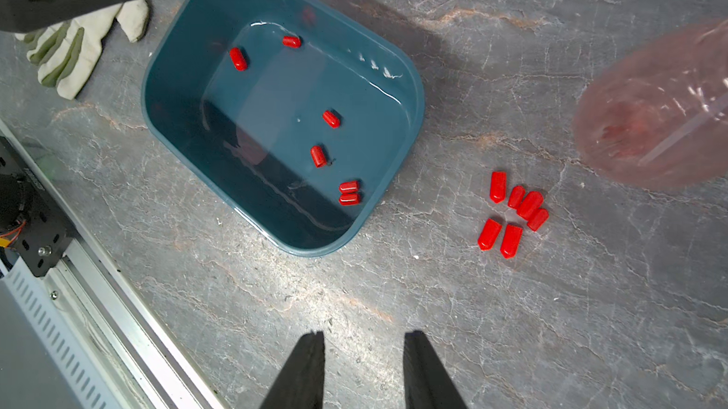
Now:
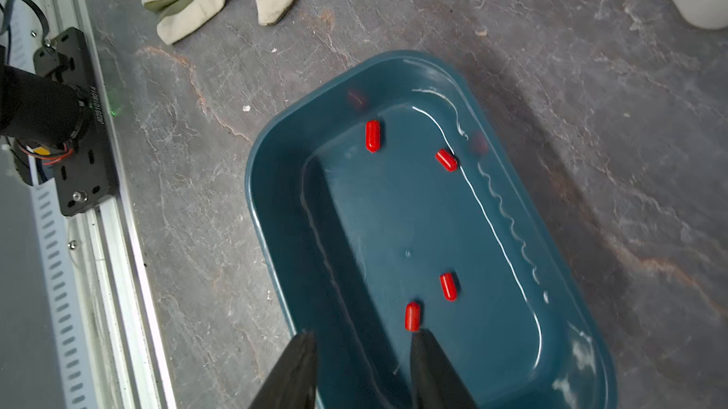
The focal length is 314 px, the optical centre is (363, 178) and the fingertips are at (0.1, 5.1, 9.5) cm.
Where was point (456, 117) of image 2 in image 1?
[284, 11]
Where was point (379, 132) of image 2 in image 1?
[242, 55]
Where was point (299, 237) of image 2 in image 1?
[220, 160]
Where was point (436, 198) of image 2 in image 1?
[298, 71]
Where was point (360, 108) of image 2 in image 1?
[221, 48]
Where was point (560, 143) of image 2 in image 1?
out of view
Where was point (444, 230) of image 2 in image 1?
[314, 87]
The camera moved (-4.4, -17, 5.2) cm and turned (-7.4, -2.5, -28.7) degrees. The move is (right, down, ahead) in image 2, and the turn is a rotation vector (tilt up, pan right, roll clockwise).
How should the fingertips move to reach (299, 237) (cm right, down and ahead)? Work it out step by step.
Same point in image 1: (220, 160)
Lens distortion: small
Without the rotation = (220, 160) rotated by (7.4, 2.5, 28.7) degrees = (268, 57)
Disparity in y = 57 − 237 = -180 px
Pixels from centre = 57 − 178 = -121 px
Depth = (focal length × move down − pixels from centre × move ahead) ÷ disparity = (314 × (-17) − (-121) × 5.2) ÷ (-180) = (-5338 − (-629.2)) ÷ (-180) = -4708.8 ÷ (-180) = 26.2 cm
Right of the camera ≈ -5.3 cm
Down from the camera ≈ 4.5 cm
From the fingertips = (right, down, depth) − fingertips = (-5.3, 4.5, 26.2) − (0.1, 5.1, 9.5) = (-5.4, -0.6, 16.7) cm
Would the fingertips close on that exact spot? no
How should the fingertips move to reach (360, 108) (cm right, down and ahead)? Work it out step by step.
Same point in image 1: (221, 48)
Lens distortion: small
Without the rotation = (221, 48) rotated by (7.4, 2.5, 28.7) degrees = (321, -53)
Disparity in y = -53 − 108 = -161 px
Pixels from centre = -53 − 178 = -231 px
Depth = (focal length × move down − pixels from centre × move ahead) ÷ disparity = (314 × (-17) − (-231) × 5.2) ÷ (-161) = (-5338 − (-1201.2)) ÷ (-161) = -4136.8 ÷ (-161) = 25.7 cm
Right of the camera ≈ -0.2 cm
Down from the camera ≈ -5.3 cm
From the fingertips = (right, down, depth) − fingertips = (-0.2, -5.3, 25.7) − (0.1, 5.1, 9.5) = (-0.3, -10.4, 16.2) cm
Would the fingertips close on that exact spot? no
